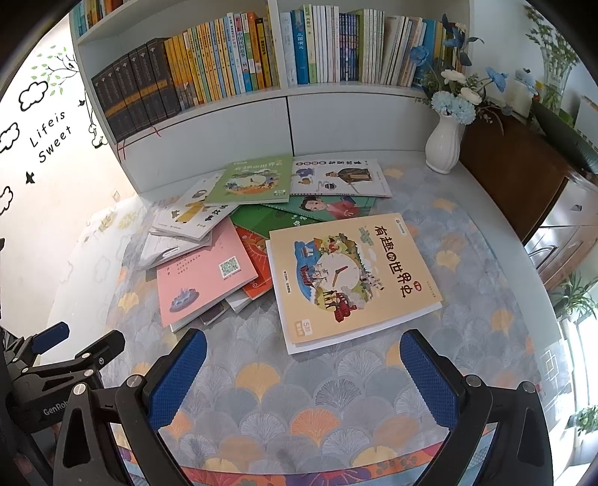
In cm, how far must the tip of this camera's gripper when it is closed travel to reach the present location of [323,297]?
17.0

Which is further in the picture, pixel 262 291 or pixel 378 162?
pixel 378 162

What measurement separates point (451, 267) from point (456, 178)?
1.029ft

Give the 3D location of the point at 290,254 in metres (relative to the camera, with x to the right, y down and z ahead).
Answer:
(-0.016, -0.013, 0.326)

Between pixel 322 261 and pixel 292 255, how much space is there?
0.044 metres

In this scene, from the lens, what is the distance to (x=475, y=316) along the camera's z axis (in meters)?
0.267

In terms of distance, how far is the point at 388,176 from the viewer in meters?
0.475

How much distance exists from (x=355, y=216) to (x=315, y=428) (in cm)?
33.5

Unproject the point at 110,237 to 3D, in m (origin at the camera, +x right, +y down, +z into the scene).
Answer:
(-0.521, -0.071, 0.461)

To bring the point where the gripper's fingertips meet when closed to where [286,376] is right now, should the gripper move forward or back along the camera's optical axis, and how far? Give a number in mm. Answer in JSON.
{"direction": "forward", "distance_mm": 128}

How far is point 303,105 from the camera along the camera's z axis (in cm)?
45.4

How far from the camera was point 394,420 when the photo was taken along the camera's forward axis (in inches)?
8.22

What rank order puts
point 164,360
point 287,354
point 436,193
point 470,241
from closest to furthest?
1. point 164,360
2. point 287,354
3. point 470,241
4. point 436,193

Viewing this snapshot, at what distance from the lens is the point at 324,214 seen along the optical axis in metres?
0.398

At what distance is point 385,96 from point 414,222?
1.130 feet

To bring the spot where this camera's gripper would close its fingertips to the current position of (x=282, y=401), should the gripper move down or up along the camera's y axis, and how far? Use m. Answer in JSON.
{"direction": "down", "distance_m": 0.129}

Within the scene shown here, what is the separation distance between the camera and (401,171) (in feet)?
1.604

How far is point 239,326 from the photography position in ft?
0.992

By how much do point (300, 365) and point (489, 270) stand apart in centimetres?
35.8

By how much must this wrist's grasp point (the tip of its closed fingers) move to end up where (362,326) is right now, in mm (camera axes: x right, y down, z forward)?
(75, 43, 147)

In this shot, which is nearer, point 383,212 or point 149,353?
point 149,353

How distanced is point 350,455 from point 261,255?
1.008 feet

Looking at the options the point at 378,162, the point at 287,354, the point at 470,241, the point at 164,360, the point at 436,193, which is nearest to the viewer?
the point at 164,360

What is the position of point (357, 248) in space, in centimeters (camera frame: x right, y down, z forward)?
(8.2, -2.2, 33.3)

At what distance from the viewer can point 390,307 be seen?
0.288 metres

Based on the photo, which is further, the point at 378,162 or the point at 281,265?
the point at 378,162

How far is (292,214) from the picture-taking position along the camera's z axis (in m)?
0.405
